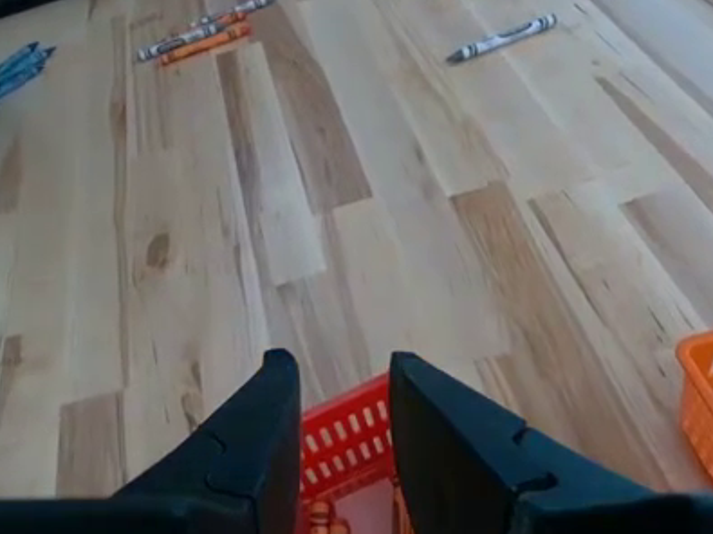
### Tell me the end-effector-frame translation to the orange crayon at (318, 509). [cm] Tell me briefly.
0.1 centimeters left, 14.4 centimeters down and 12.2 centimeters forward, gripper frame.

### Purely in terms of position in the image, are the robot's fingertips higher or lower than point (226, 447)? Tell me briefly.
The robot's fingertips are higher in the image.

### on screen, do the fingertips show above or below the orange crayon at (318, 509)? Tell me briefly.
In the picture, the fingertips are above the orange crayon at (318, 509).

